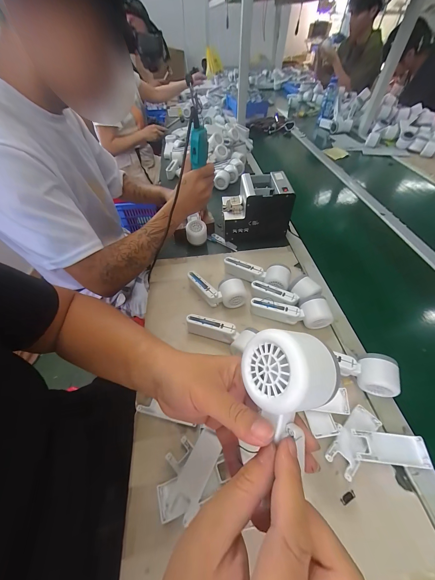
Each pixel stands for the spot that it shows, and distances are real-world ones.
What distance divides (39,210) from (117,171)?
41.0 cm

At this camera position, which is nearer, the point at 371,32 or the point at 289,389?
the point at 289,389

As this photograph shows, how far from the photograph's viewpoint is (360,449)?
0.33 m

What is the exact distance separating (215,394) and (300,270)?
47.0cm

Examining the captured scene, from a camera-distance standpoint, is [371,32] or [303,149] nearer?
[303,149]

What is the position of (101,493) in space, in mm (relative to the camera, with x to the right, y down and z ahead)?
(-175, 306, 326)

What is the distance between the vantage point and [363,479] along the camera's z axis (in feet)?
1.02

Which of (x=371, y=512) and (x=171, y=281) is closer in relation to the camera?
(x=371, y=512)

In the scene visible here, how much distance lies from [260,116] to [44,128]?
1323 millimetres

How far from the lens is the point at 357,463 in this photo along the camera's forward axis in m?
0.32

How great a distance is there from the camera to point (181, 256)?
624 mm

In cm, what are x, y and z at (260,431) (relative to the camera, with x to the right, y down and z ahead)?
(3.1, 10.1, 15.5)

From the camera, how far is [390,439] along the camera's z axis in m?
0.33

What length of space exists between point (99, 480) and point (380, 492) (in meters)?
0.41

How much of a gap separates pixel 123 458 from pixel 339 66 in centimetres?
261.1

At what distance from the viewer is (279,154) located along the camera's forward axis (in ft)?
4.84

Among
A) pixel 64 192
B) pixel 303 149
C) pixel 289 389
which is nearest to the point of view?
pixel 289 389

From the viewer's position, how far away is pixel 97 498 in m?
0.32

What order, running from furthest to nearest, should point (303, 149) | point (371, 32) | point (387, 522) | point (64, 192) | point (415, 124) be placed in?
point (371, 32), point (303, 149), point (415, 124), point (64, 192), point (387, 522)

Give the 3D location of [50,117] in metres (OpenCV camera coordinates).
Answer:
(-0.353, -0.366, 0.459)

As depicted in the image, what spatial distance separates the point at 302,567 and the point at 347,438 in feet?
1.00

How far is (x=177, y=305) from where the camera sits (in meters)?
0.52

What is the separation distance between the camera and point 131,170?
4.184 ft
